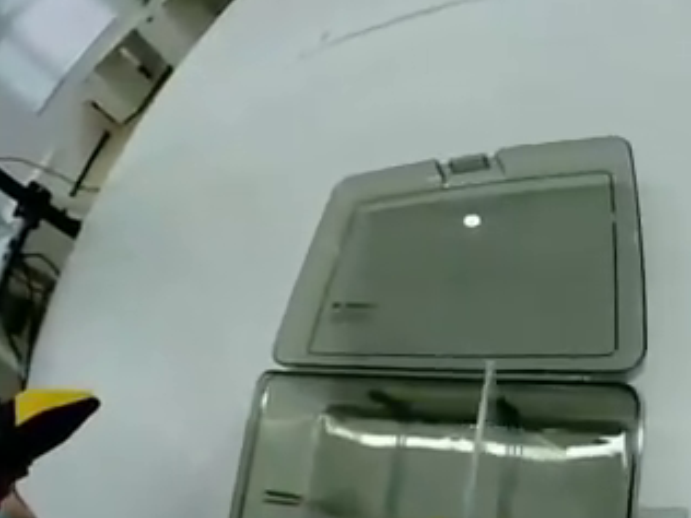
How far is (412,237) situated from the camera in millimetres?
228

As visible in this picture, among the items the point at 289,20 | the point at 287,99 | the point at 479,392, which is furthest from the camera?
the point at 289,20

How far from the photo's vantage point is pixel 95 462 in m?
0.361

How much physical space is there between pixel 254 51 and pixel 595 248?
1.968ft

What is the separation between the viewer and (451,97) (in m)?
0.312

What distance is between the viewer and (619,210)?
167 millimetres

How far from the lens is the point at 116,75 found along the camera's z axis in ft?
13.100

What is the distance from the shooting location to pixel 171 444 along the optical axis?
0.299 meters

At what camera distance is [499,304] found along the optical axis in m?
0.181

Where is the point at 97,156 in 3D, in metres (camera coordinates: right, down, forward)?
(-2.769, -1.180, 4.491)

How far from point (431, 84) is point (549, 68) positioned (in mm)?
91

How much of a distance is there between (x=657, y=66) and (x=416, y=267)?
8.04 inches

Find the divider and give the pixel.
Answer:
(482, 425)

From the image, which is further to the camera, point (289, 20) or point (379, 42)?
point (289, 20)

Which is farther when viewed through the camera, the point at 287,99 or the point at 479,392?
the point at 287,99

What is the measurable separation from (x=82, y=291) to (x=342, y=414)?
50.1cm

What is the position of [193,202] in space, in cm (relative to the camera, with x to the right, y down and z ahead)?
(-15.8, -6.1, 45.8)

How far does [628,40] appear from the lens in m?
0.252
